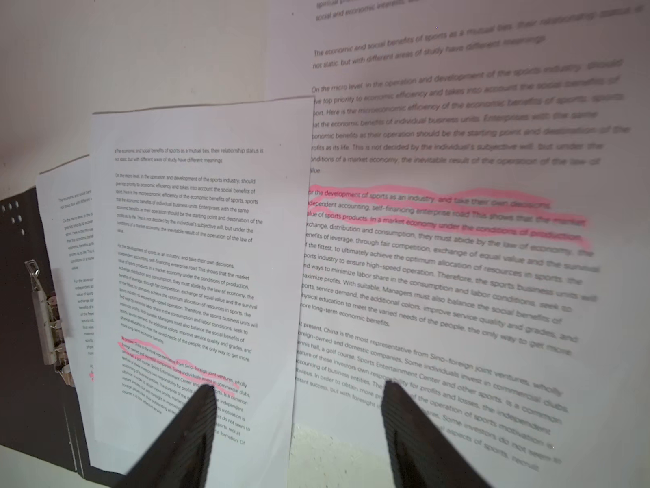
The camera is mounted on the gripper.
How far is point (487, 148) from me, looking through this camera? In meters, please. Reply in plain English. From the viewpoint of this photo, point (487, 148) is 0.146 meters away.
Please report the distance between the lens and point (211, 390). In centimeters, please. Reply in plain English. Seen from the camera, point (211, 390) lies at a depth of 8.7 centimeters.
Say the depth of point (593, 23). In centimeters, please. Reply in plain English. From the viewpoint of this photo, point (593, 23) is 13.0 centimeters away.
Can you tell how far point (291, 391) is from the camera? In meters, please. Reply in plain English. The distance from the camera to point (291, 391) is 0.194 meters.
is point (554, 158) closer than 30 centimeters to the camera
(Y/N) Y.
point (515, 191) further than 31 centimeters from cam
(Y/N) N.
